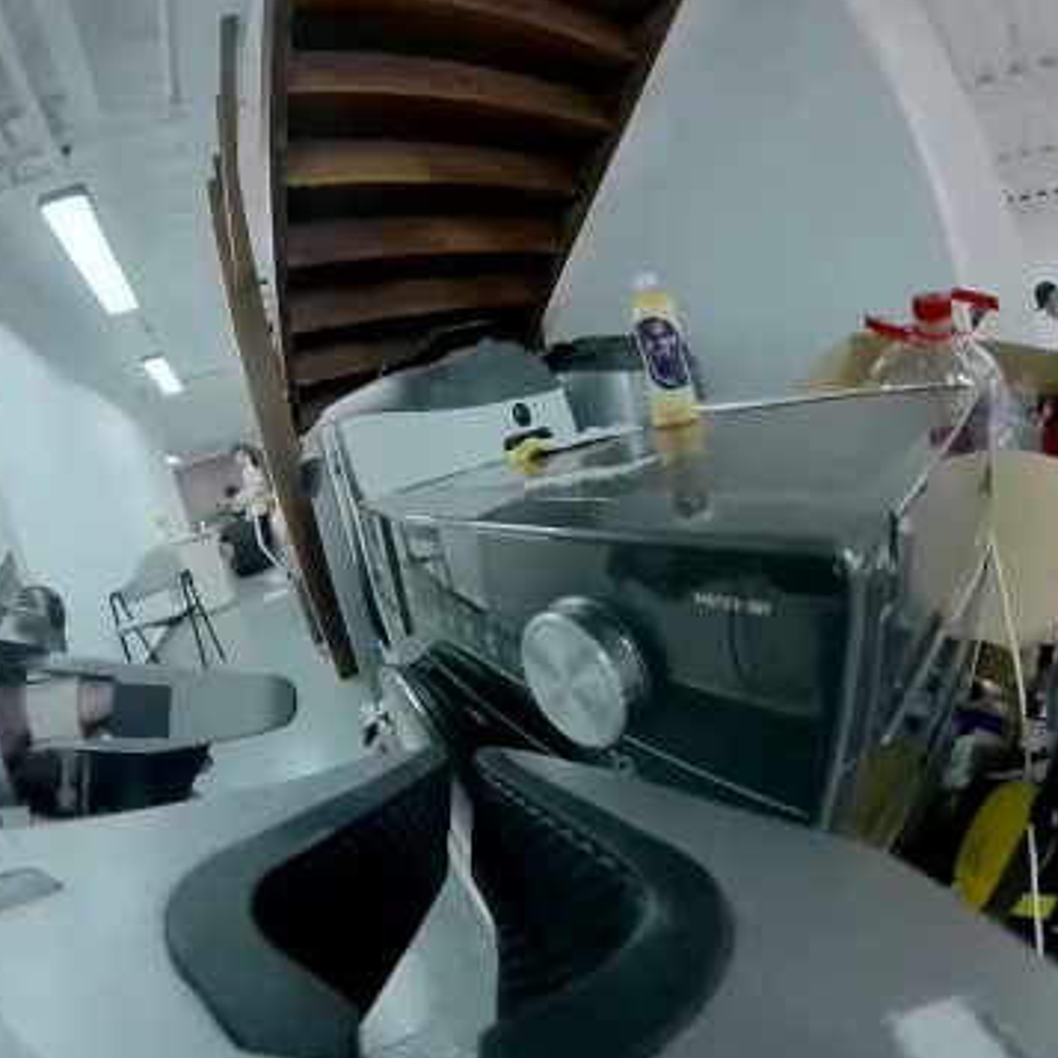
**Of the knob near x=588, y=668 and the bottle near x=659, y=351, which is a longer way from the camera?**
the bottle

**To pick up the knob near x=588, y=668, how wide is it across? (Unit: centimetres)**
5.7 cm

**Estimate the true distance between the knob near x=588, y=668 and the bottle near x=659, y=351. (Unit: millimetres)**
526 mm

